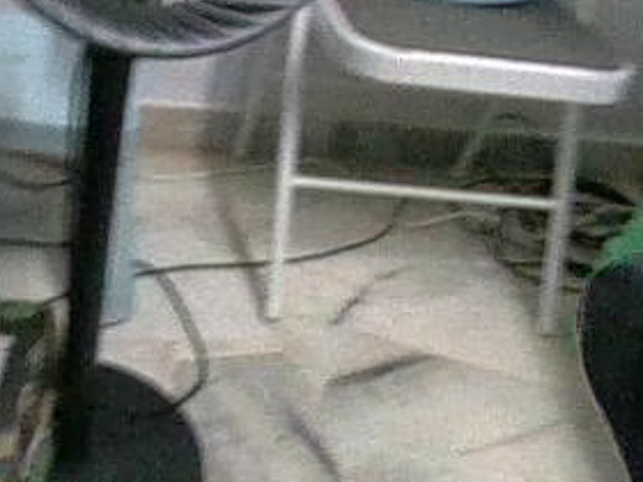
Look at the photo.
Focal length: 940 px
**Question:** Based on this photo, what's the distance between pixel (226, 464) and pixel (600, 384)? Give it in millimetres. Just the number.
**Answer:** 967

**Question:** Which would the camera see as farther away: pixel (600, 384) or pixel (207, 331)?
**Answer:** pixel (207, 331)

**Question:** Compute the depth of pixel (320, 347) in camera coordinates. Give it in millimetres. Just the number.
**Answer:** 1210

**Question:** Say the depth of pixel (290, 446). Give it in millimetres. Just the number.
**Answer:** 1072

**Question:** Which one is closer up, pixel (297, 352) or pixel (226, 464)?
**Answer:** pixel (226, 464)

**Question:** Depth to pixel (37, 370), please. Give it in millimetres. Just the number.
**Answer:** 872

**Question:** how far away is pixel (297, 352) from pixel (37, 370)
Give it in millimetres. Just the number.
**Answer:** 400

